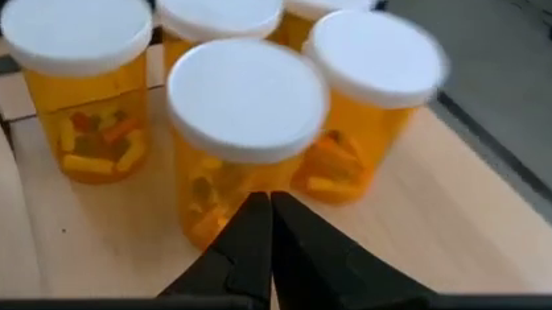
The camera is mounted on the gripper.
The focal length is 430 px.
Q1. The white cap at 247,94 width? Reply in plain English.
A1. The width across the white cap at 247,94 works out to 1.7 inches.

